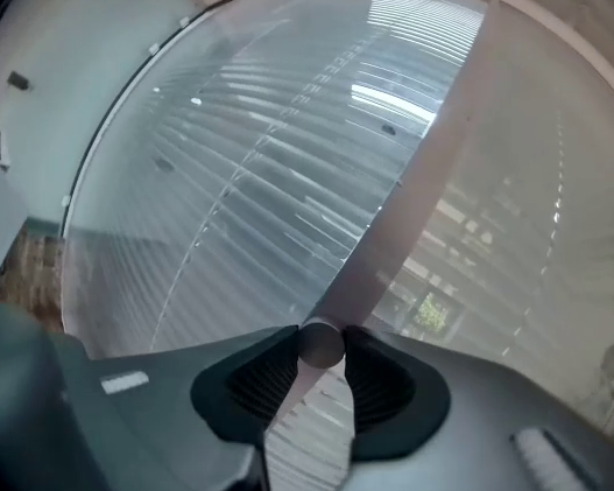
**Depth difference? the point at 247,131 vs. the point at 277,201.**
2.7 centimeters

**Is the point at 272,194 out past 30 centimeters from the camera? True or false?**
false

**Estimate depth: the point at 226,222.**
17.6 centimeters

